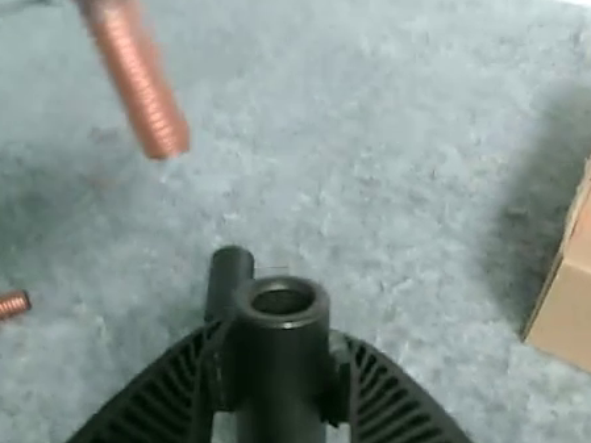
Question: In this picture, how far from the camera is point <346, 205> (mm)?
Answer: 273 mm

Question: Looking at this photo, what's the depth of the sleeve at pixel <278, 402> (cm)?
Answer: 11.1 cm

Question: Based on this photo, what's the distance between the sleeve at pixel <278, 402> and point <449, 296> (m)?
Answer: 0.142 m

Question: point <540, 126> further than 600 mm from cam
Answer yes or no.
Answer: no

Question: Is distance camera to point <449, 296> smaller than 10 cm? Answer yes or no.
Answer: no

